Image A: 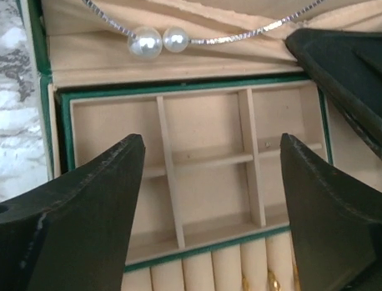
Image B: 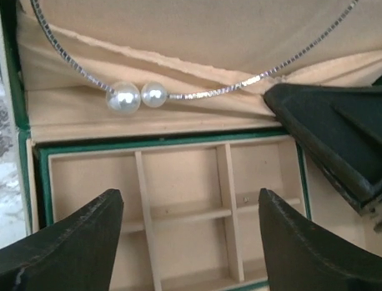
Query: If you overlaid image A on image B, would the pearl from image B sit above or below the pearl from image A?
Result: below
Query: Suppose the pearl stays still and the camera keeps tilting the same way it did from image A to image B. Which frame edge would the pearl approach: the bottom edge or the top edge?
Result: the bottom edge
